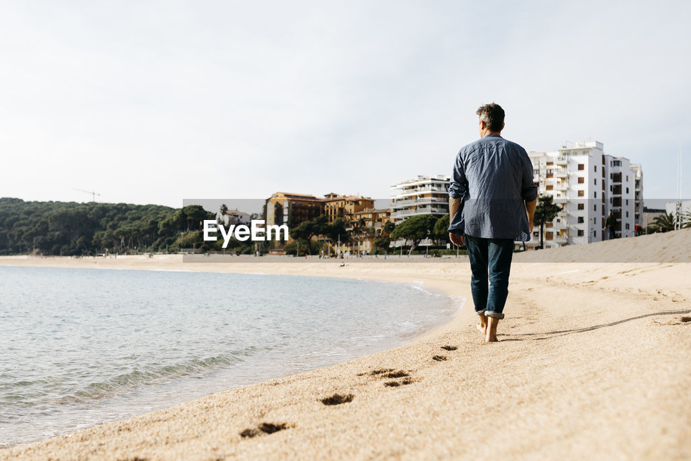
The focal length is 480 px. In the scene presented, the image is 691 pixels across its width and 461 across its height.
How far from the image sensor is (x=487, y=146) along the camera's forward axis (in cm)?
467

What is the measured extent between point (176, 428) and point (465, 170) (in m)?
3.39

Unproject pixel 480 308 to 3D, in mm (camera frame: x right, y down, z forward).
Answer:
(1410, 818, 5180)

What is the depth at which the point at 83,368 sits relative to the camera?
663cm

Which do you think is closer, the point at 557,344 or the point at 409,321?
the point at 557,344

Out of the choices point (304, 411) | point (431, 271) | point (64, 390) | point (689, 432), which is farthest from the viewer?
point (431, 271)

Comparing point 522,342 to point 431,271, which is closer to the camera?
point 522,342

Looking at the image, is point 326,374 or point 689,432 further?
point 326,374

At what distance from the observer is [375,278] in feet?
141

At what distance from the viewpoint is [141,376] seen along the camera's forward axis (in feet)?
19.8

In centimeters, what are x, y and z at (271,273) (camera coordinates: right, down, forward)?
(-933, 542, 5968)

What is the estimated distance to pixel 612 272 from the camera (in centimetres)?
1917

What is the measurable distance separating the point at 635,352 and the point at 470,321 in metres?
6.18

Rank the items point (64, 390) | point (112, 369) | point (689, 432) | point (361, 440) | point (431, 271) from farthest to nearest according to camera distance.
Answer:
point (431, 271), point (112, 369), point (64, 390), point (361, 440), point (689, 432)

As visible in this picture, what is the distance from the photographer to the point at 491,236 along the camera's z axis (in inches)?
179

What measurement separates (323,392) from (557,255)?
108 ft

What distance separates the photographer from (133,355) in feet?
24.8

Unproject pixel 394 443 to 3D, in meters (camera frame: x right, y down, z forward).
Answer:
(0.21, 0.90, 2.06)

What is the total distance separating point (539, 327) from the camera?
640 cm

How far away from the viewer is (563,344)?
4.31 m

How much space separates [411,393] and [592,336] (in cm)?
218

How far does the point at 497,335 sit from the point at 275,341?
14.3ft

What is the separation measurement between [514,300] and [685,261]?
9417mm
